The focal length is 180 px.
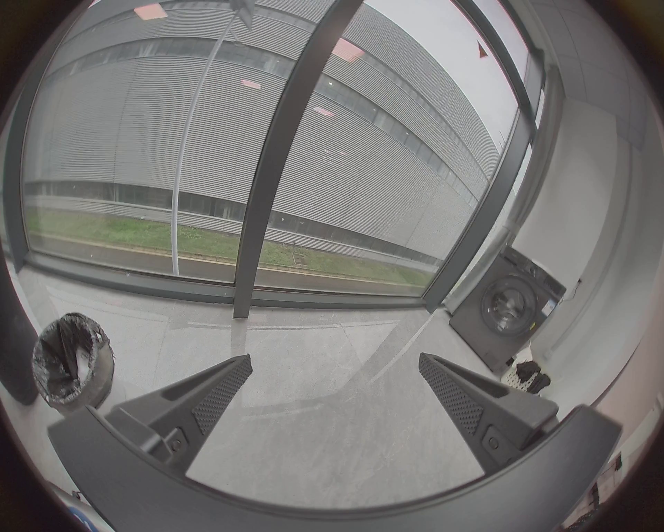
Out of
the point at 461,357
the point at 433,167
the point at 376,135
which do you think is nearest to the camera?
the point at 376,135

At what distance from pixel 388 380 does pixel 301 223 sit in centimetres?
79.8

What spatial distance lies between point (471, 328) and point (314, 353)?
50.87 inches

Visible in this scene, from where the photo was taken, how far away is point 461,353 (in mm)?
1056

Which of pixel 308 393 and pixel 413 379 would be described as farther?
pixel 413 379

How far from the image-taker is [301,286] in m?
0.955

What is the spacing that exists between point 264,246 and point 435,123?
1027 millimetres

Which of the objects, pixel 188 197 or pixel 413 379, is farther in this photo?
pixel 413 379

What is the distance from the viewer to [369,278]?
111.8 centimetres

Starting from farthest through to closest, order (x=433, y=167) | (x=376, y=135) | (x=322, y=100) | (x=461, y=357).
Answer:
(x=461, y=357) → (x=433, y=167) → (x=376, y=135) → (x=322, y=100)

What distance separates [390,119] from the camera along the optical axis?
0.616 meters

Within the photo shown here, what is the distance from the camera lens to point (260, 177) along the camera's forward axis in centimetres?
44.8

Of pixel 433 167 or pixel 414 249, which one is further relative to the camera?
pixel 414 249

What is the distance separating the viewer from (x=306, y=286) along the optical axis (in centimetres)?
96.4

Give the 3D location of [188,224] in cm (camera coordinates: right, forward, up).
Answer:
(-55.0, 56.8, 16.3)

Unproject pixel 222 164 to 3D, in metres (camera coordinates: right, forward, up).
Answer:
(-0.379, 0.512, 0.353)

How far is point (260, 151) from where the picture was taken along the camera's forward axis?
53.6 centimetres

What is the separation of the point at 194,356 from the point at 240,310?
252mm

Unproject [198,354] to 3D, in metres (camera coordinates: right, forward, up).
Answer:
(-0.462, 0.497, -0.302)

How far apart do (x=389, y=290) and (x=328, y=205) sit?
805mm

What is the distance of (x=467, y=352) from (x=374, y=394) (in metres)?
0.994

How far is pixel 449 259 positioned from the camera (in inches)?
51.49

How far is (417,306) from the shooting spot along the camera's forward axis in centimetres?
138.6
